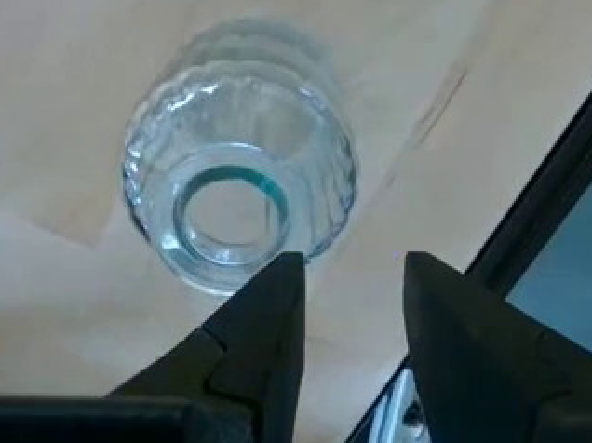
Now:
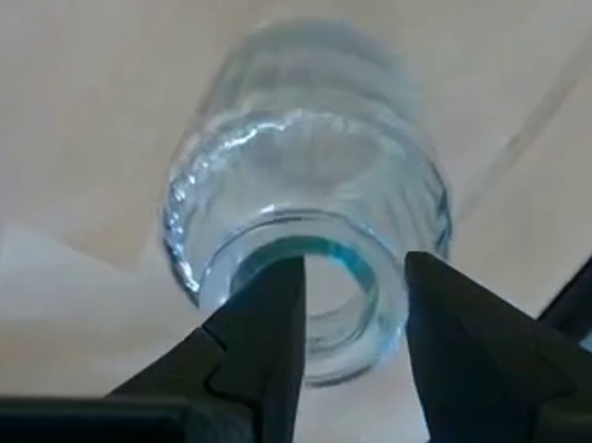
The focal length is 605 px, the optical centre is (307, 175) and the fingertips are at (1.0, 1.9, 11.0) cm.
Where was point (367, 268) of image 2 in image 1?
[282, 196]
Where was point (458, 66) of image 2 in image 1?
[367, 58]
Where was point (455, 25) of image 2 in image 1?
[363, 22]
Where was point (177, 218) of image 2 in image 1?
[134, 172]
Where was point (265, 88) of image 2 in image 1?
[198, 63]
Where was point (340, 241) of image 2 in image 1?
[262, 172]
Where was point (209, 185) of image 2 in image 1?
[157, 140]
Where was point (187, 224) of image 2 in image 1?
[140, 178]
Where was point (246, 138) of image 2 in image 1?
[185, 101]
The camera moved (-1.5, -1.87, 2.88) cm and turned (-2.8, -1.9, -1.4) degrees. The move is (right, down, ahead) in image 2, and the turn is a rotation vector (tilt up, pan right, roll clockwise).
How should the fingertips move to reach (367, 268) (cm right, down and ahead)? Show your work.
Match in image 1: (282, 196)
Lens distortion: small
Corrected for the turn = (282, 196) rotated by (2.8, 1.9, 1.4) degrees = (302, 166)
Shift in y = 166 - 268 = -102 px
Pixels from centre = 166 - 175 = -9 px
Depth = (focal length × move down - pixels from centre × move ahead) / shift = (605 × (-1.87) - (-9) × 2.88) / (-102) = (-1131.35 - (-25.92)) / (-102) = -1105.43 / (-102) = 10.8 cm
Right of the camera = (x - centre x) × depth / focal length = (367 - 307) × 10.8 / 605 = 1.1 cm
Down from the camera = (y - centre y) × depth / focal length = (268 - 175) × 10.8 / 605 = 1.7 cm
Offset = (right, down, depth) - fingertips = (1.1, 1.7, 10.8) - (1.0, 1.9, 11.0) = (0.1, -0.2, -0.2) cm
Between the fingers? yes
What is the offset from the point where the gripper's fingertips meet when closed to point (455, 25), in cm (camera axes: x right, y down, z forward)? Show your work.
Match in image 1: (363, 22)
Lens distortion: small
Corrected for the turn = (363, 22) rotated by (2.8, 1.9, 1.4) degrees = (388, -9)
Shift in x = 388 - 455 = -67 px
Pixels from centre = 388 - 307 = 81 px
Depth = (focal length × move right - pixels from centre × move ahead) / shift = (605 × (-1.5) - 81 × 2.88) / (-67) = (-907.5 - 233.28) / (-67) = -1140.78 / (-67) = 17.0 cm
Right of the camera = (x - centre x) × depth / focal length = (455 - 307) × 17.0 / 605 = 4.2 cm
Down from the camera = (y - centre y) × depth / focal length = (25 - 175) × 17.0 / 605 = -4.2 cm
Offset = (right, down, depth) - fingertips = (4.2, -4.2, 17.0) - (1.0, 1.9, 11.0) = (3.2, -6.1, 6.0) cm
Between the fingers? no
